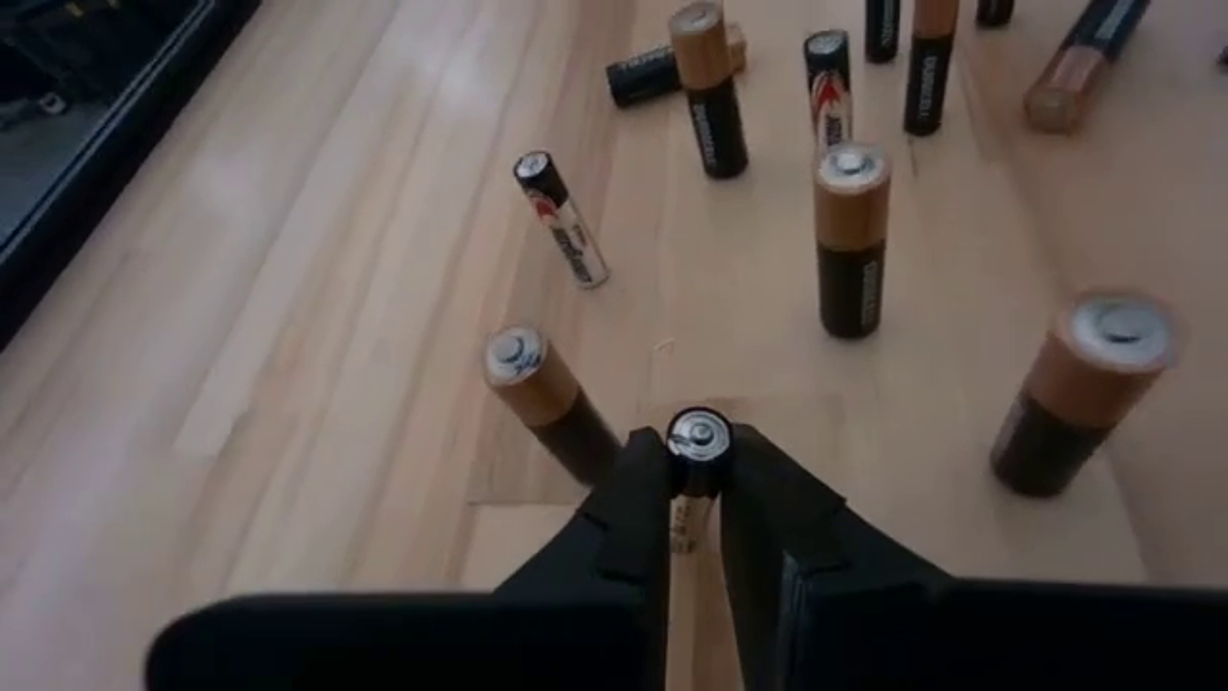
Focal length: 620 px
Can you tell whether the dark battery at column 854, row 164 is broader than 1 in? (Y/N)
N

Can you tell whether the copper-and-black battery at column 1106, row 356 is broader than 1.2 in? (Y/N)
N

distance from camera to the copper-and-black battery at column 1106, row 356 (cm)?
It's about 8.0 cm away.

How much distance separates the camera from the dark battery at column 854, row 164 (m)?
Approximately 0.111 m.

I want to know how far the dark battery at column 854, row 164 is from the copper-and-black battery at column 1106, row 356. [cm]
I get 5.1 cm.

